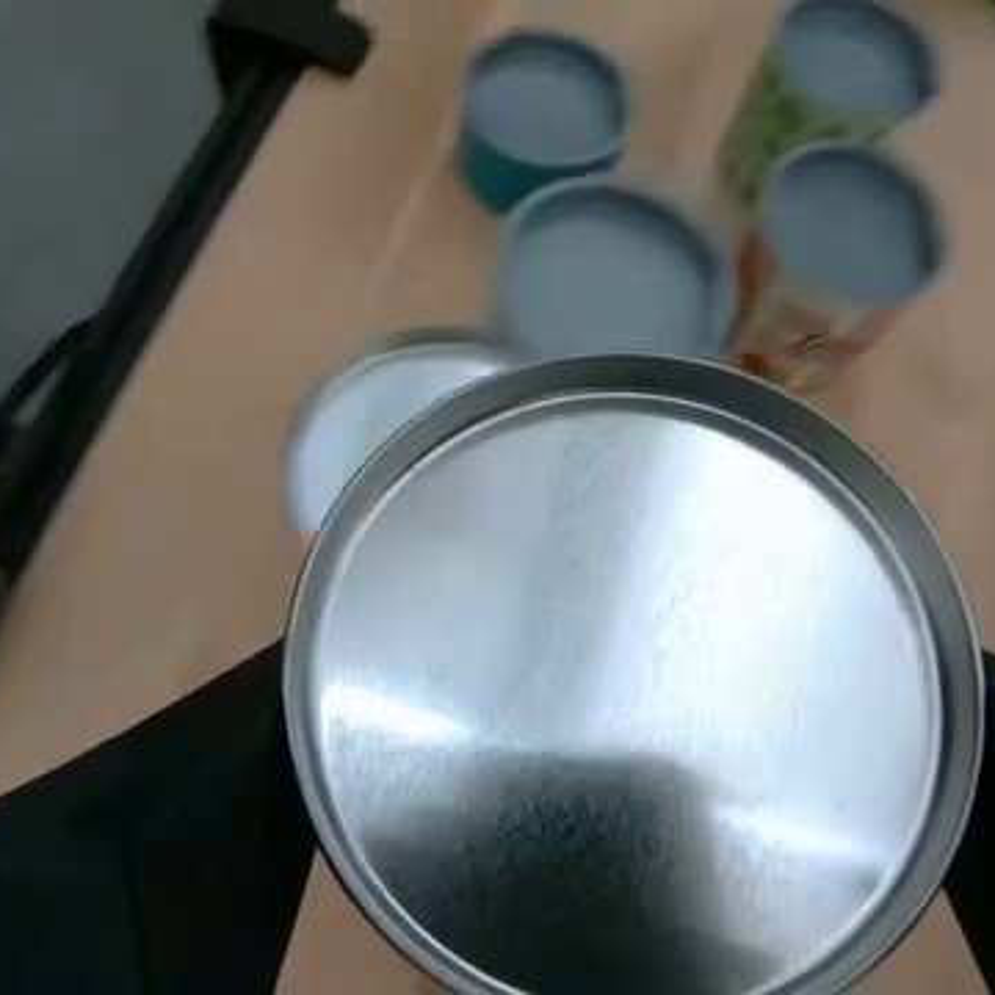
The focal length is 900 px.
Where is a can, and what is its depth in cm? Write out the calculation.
Location: (623, 689)
Edge pixels: (283, 674), (982, 674)
Size in pixels = 982 - 283 = 699 px
Physical size ~ 6.6 cm
Depth = focal length * physical size / size in pixels = 900 * 6.6 / 699 = 8.5 cm
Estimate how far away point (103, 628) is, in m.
0.261
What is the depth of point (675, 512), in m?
0.091
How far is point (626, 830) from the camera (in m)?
0.081
